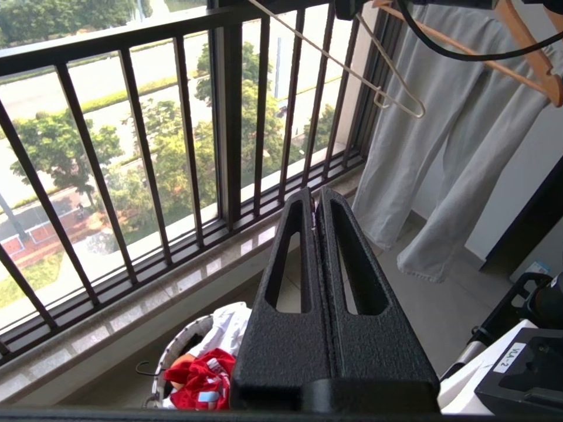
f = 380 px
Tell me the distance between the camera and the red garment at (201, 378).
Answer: 98.1 cm
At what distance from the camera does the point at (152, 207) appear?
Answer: 117.2 cm
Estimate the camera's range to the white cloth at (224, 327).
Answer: 116.8 cm
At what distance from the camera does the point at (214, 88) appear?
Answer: 108.0 cm
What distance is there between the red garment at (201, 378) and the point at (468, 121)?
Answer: 92.2 cm
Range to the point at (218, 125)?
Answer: 116.1 cm
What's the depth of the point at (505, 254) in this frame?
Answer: 175.6 cm
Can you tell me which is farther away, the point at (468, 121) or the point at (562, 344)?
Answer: the point at (468, 121)
